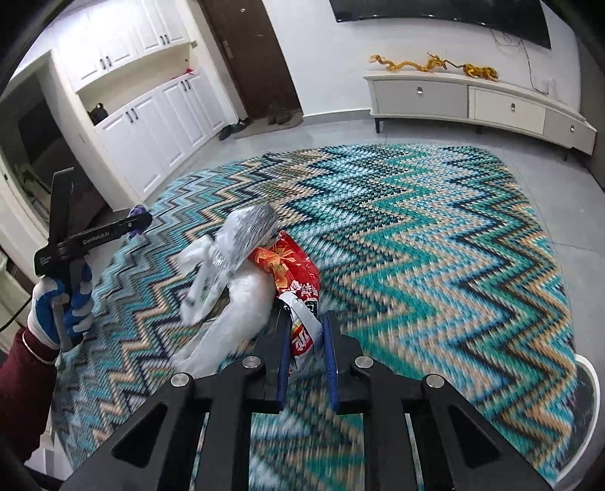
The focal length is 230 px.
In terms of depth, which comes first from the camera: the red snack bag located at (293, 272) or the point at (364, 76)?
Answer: red snack bag located at (293, 272)
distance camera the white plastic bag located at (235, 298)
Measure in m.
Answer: 0.13
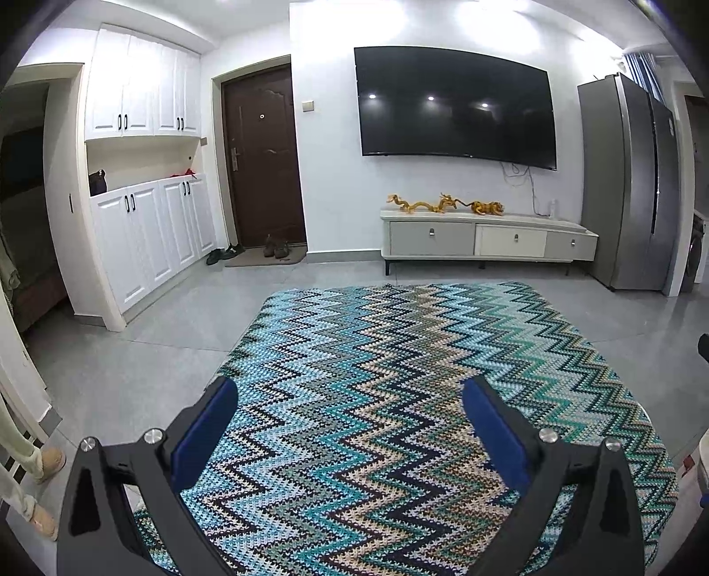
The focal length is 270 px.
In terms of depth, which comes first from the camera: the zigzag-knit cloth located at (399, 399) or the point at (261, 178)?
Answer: zigzag-knit cloth located at (399, 399)
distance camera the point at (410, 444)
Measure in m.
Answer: 0.24
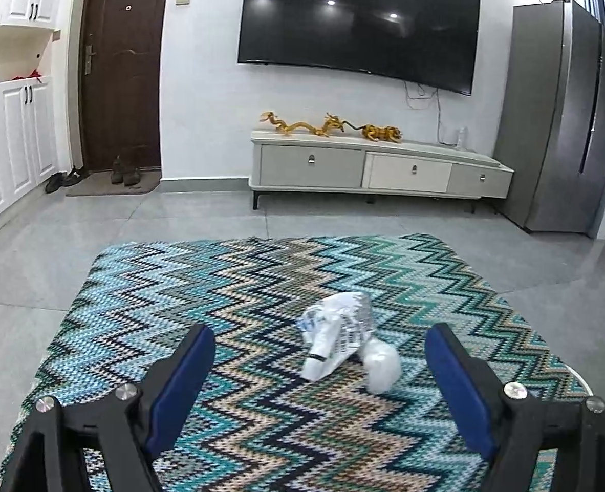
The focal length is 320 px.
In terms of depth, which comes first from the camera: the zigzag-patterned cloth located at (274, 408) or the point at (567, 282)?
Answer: zigzag-patterned cloth located at (274, 408)
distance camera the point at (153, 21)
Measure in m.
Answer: 1.81
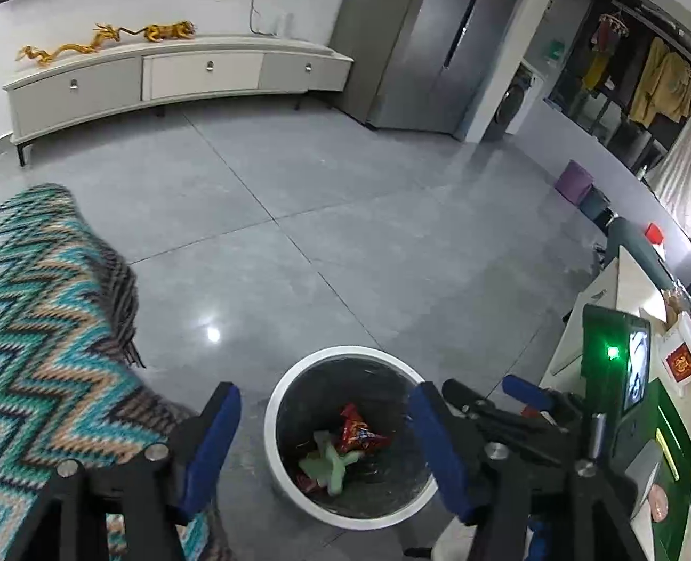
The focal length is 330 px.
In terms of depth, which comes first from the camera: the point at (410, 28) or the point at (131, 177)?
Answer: point at (131, 177)
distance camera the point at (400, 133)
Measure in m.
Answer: 2.00
